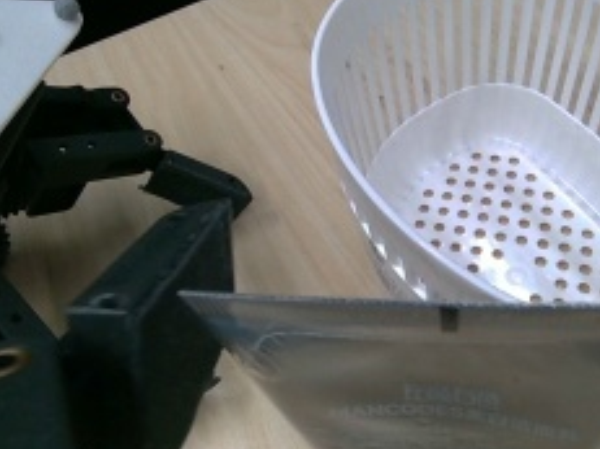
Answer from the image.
Question: What depth does the camera see the silvery flat-crimped tube seen at 461,398 at? Reply in plain English.
Answer: About 6.2cm from the camera.

Question: Please determine how far apart the silvery flat-crimped tube seen at 461,398 and the spot at 520,434 are. Reply in plain English.
Answer: I get 1.1cm.

Question: distance camera the spot at 572,24
Reply in plain English.
Answer: Estimated at 19.0cm.

